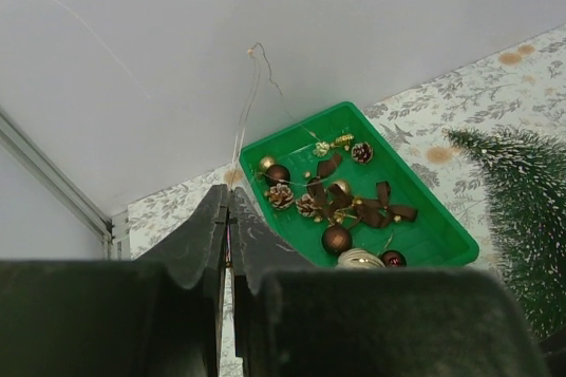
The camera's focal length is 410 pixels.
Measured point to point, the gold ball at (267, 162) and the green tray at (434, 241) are 31.8 cm apart.
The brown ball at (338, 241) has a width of 4.5 cm.
